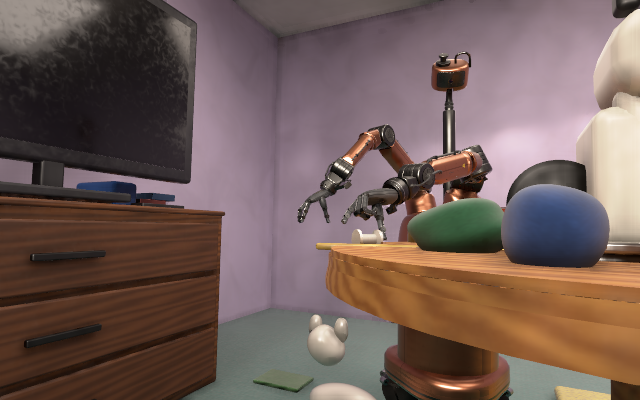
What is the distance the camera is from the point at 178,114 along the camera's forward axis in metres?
1.875

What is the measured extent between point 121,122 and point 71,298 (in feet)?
2.327

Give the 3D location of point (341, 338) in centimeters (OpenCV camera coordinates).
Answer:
(7.5, 48.1, 135.6)

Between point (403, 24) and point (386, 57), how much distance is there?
0.308 m

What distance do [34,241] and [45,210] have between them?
0.106 m

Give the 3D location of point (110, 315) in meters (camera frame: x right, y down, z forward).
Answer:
(-0.768, 0.424, 1.431)

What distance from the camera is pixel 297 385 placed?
1.892 meters

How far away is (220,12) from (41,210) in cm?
248.7

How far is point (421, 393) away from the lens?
140.7 cm

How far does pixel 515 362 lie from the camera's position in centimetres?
234.1

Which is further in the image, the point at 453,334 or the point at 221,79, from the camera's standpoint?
the point at 221,79

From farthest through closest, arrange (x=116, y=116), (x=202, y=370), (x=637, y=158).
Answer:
(x=202, y=370) > (x=116, y=116) > (x=637, y=158)

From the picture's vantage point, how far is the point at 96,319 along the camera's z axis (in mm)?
1383

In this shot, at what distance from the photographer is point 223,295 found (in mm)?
3164

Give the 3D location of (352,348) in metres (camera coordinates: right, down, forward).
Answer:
(0.213, 0.972, 2.554)

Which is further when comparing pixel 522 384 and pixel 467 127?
pixel 467 127

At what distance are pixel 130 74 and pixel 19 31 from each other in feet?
1.356

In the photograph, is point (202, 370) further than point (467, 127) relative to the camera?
No

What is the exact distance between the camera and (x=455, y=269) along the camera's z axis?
0.363 metres

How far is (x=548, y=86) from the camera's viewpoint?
288.4 centimetres

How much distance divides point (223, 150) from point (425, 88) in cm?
175.9

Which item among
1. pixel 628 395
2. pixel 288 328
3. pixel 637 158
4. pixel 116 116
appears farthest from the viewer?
pixel 288 328

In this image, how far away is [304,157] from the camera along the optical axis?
12.262 feet
